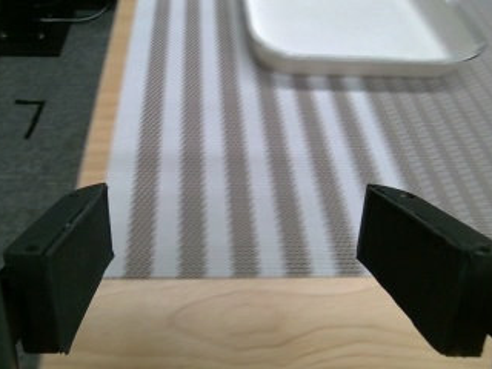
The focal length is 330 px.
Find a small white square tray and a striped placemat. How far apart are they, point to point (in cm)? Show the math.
Small white square tray: at (343, 37), depth ≈ 23.7 cm
Striped placemat: at (252, 149), depth ≈ 17.8 cm
Gap across the image ≈ 11.4 cm
Depth gap = 23.7 - 17.8 = 5.9 cm
Distance = √(gap across the image² + depth gap²) = √(11.4² + 5.9²) = 12.8 cm
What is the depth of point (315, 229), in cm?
15.4
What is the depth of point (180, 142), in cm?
17.9
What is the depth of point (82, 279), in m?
0.074
